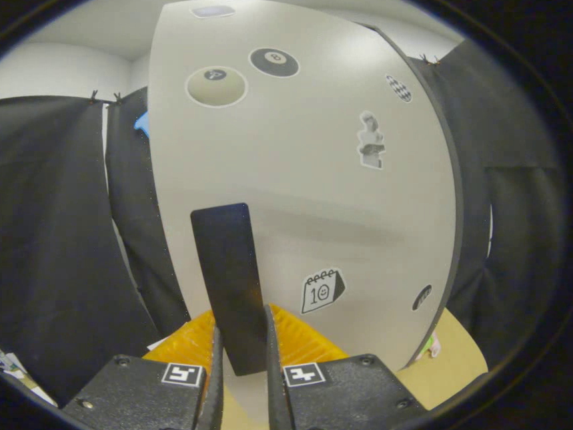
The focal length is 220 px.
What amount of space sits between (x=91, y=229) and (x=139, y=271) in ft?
1.214

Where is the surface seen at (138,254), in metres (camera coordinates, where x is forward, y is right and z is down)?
(0.885, -0.742, 0.232)

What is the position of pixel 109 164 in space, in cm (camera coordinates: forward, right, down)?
(82.5, -91.8, -33.1)

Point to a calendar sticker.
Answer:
(321, 290)

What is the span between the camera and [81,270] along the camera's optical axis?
1.897 feet

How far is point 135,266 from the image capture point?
35.17 inches

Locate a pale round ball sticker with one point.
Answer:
(216, 86)

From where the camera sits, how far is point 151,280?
90.5 centimetres

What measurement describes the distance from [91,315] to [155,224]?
630 mm

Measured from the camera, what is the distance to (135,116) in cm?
81.2

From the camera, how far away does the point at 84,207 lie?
65.8 centimetres

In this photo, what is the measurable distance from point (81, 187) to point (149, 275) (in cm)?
63.3

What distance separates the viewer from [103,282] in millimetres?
675

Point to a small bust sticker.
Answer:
(371, 139)

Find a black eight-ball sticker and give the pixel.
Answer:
(274, 63)

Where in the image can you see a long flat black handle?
(228,274)

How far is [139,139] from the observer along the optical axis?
827 mm

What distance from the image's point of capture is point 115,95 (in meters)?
0.860
